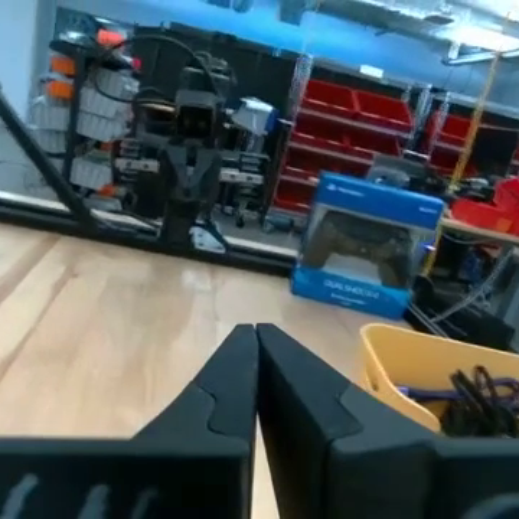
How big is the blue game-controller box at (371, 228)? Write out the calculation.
Actual size ≈ 18.4 cm
Edges: (350, 307), (383, 185)
Size in the image = sqrt((383 - 350)^2 + (307 - 185)^2) = 126 px
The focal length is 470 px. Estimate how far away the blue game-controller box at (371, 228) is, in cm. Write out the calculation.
Distance from the camera = focal length * actual size / size in the image = 470 * 18.4 / 126 = 68.6 cm
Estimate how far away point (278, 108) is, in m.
3.96
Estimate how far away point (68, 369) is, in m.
0.40
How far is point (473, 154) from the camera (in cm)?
373.9
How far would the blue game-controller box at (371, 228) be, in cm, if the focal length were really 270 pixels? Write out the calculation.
Distance from the camera = focal length * actual size / size in the image = 270 * 18.4 / 126 = 39.4 cm
